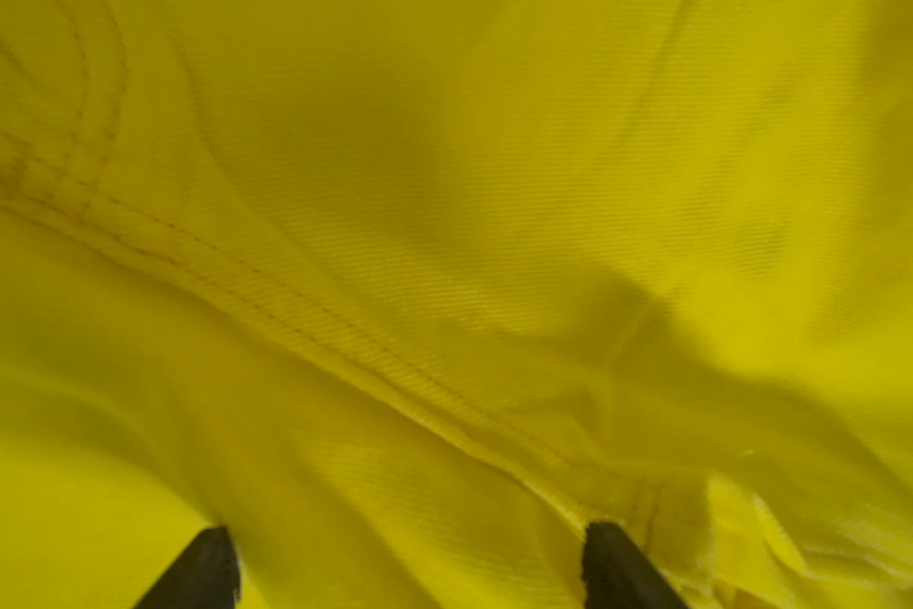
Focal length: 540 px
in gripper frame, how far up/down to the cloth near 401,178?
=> 48 mm up
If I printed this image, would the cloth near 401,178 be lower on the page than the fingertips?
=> no
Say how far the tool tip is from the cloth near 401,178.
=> 70 mm
